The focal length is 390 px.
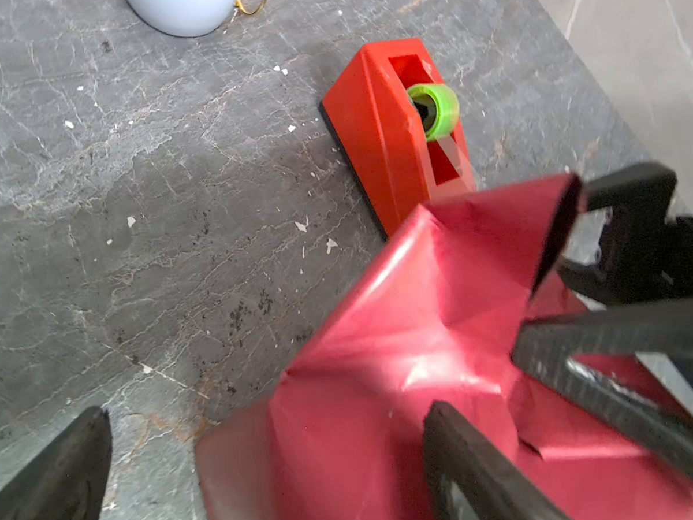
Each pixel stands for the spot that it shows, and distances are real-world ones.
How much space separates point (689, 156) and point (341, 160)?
537 millimetres

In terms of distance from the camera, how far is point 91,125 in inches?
8.15

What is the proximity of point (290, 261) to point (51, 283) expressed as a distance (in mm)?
140

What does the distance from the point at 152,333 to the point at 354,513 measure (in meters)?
0.147

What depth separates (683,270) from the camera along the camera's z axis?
0.660 ft

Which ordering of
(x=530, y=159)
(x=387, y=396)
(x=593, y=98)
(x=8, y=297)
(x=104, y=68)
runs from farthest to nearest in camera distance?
(x=593, y=98) > (x=530, y=159) > (x=104, y=68) > (x=8, y=297) > (x=387, y=396)

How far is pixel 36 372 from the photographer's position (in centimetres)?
16.6

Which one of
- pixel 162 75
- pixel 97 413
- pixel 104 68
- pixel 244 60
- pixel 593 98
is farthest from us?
pixel 593 98

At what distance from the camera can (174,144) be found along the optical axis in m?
0.233

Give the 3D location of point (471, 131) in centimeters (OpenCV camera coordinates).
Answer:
(11.8, -12.0, 39.9)

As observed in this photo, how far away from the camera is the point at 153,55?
0.241m

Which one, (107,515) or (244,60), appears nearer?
(107,515)

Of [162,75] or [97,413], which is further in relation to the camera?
[162,75]

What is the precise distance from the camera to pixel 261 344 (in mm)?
230

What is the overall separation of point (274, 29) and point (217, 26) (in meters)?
0.057

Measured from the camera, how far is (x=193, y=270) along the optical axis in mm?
219

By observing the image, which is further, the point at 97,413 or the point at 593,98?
the point at 593,98

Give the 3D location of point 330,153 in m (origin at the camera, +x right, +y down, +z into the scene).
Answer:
(-0.014, -0.079, 0.300)

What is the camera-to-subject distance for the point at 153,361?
196mm

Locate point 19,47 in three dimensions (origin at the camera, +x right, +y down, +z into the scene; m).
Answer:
(-0.203, -0.123, 0.194)

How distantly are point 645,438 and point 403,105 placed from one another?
18.9cm

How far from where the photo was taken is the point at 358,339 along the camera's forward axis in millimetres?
115

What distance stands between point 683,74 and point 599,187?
1.693 ft
